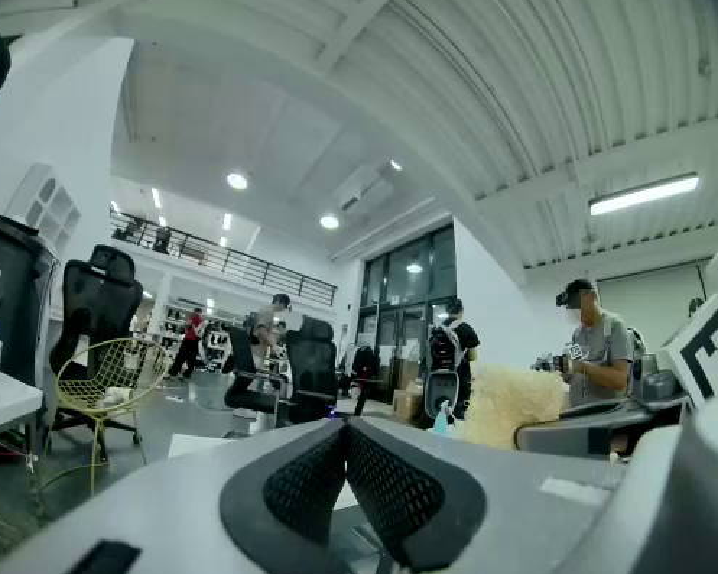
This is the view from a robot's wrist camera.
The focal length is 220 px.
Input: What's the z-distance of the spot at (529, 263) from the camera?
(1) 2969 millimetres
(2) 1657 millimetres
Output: (1)
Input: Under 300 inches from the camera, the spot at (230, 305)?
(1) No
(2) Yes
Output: (2)
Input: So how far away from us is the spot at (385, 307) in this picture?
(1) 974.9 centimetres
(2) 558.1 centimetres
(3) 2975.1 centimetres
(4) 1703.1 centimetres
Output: (2)
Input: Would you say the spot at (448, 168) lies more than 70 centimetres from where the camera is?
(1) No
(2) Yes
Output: (2)
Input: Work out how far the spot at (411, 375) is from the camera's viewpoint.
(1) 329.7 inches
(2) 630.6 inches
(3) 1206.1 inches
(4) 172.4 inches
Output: (4)
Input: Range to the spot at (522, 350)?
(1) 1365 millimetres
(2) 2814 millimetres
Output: (2)
